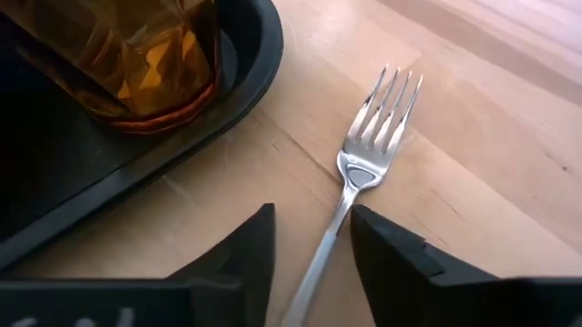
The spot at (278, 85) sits 14 cm from the camera.
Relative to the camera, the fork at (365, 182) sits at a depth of 12 cm.
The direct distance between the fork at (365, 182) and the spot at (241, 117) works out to 6 cm.
